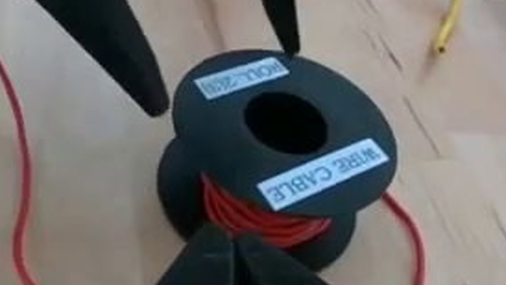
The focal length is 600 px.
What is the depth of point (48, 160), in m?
0.195
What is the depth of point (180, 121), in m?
0.170
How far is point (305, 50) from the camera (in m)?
0.260
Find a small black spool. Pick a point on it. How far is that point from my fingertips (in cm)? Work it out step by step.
Where the fingertips would meet: at (233, 252), depth ≈ 10.9 cm
Small black spool: at (287, 117), depth ≈ 18.8 cm
Forward = object depth − fingertip depth = 18.8 − 10.9 = 7.9 cm
Right of the fingertips ≈ 2.4 cm
Down from the fingertips ≈ -2.9 cm
Straight-line distance = √(forward² + right² + down²) = √(7.9² + 2.4² + (-2.9)²) = 8.8 cm
